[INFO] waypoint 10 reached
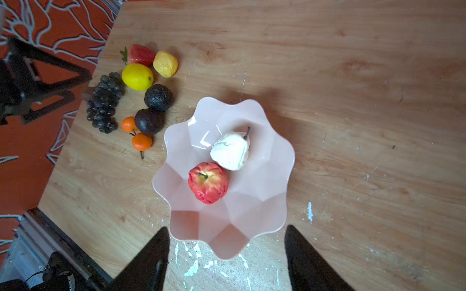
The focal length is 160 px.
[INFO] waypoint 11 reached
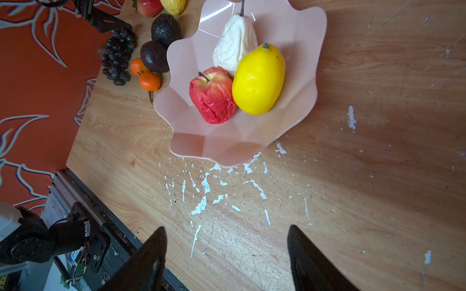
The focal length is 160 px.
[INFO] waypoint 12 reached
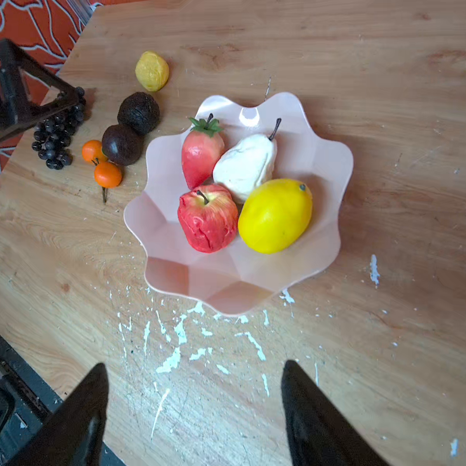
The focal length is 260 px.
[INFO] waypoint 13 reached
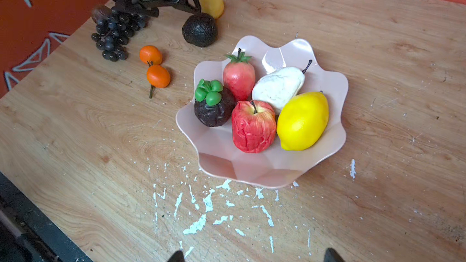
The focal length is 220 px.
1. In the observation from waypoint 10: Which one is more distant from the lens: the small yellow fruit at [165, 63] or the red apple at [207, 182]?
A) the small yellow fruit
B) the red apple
A
